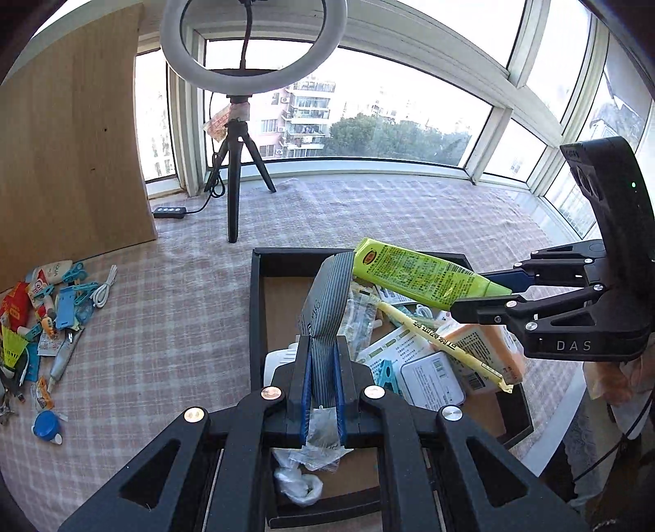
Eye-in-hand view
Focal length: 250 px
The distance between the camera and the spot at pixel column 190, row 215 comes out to 408 millimetres.
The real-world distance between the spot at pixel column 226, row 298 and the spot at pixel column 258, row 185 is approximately 278 millimetres.
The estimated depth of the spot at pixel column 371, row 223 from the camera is 473 millimetres.
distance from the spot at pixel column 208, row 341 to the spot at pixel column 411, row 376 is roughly 236 millimetres
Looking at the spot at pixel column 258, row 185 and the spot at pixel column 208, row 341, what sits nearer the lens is the spot at pixel column 208, row 341.
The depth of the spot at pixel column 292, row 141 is 504 millimetres.
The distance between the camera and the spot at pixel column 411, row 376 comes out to 230 millimetres.
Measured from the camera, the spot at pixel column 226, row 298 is 320 millimetres away.
